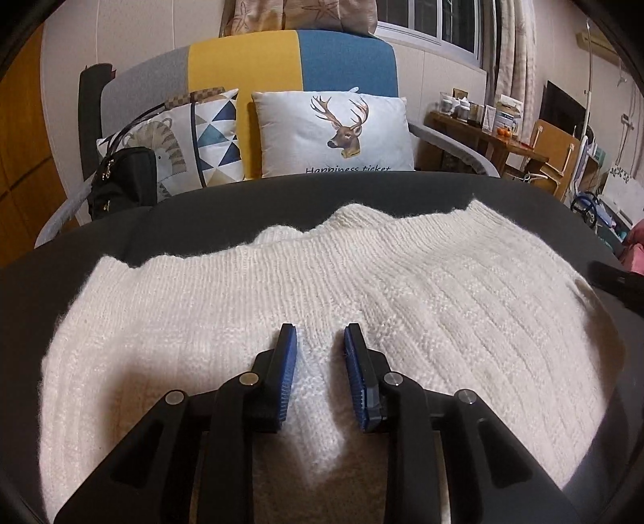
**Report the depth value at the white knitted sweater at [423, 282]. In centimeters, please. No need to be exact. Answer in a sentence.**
It's 15 centimetres away.

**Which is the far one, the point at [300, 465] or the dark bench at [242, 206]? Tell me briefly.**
Probably the dark bench at [242, 206].

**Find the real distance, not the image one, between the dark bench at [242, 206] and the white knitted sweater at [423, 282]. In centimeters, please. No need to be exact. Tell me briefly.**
approx 21 centimetres

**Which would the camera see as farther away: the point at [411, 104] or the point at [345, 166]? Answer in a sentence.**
That would be the point at [411, 104].

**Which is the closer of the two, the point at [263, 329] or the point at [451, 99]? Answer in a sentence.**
The point at [263, 329] is the nearer one.

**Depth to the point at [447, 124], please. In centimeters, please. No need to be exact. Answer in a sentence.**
That's 102 centimetres.

